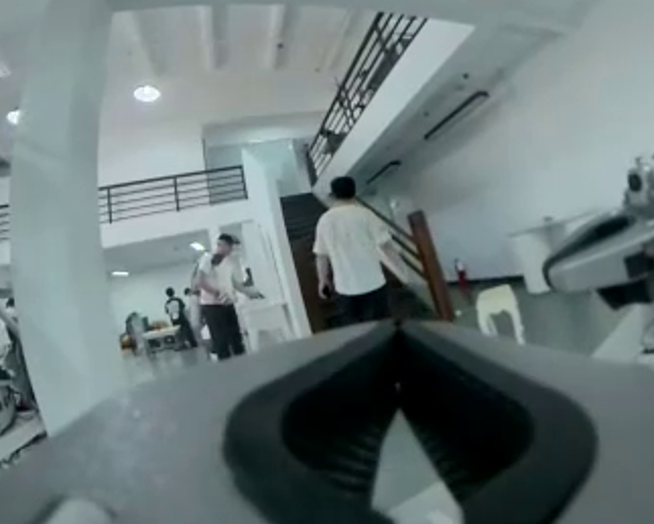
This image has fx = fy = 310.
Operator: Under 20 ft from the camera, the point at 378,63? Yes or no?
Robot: yes
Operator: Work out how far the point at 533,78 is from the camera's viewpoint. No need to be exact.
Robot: 8 ft
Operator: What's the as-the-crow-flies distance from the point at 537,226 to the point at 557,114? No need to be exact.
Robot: 4 ft
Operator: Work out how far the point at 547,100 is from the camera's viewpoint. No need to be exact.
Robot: 8 ft
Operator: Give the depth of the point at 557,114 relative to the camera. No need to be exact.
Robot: 8 ft
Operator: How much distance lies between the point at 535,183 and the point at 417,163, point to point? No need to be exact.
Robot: 8 ft
